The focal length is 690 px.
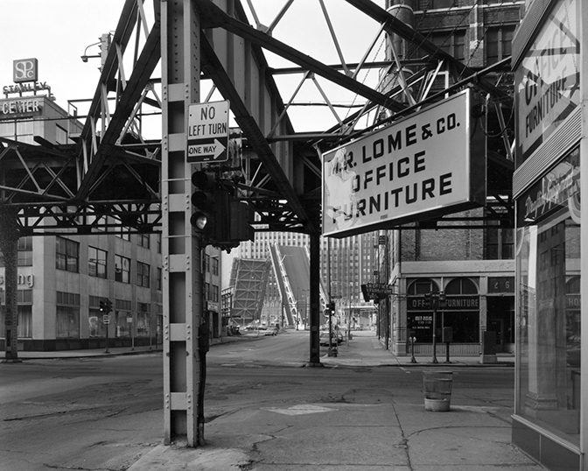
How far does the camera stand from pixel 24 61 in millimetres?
57312

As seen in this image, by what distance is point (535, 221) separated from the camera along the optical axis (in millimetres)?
9320

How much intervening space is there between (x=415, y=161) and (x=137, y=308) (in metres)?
53.8

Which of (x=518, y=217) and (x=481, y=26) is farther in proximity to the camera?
(x=481, y=26)

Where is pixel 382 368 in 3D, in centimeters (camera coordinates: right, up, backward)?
(405, -604, -3131)

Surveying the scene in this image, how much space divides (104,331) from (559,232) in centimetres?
5006

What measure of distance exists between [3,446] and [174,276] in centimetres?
420

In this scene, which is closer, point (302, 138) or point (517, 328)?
point (517, 328)

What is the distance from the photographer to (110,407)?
1597 centimetres

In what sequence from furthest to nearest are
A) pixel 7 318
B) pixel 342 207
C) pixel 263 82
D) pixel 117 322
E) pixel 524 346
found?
1. pixel 117 322
2. pixel 7 318
3. pixel 263 82
4. pixel 342 207
5. pixel 524 346

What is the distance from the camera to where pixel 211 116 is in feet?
33.3

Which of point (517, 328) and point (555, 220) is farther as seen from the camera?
point (517, 328)

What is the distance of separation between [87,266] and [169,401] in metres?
43.8

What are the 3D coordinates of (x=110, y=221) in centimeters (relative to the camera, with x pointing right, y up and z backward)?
(-1575, 124, -5903)

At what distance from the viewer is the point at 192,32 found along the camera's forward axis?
431 inches

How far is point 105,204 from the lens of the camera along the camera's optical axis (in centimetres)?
2870

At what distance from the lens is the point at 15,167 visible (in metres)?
27.8

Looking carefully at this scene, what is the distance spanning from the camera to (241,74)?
15.3 metres

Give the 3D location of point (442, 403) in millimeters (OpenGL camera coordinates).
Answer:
(2994, -3383, -13867)

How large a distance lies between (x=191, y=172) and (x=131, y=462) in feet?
13.9

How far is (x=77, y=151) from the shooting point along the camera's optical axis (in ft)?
82.9

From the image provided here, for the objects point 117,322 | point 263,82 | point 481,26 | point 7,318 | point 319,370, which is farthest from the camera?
point 117,322

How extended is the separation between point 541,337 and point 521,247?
4.65 feet
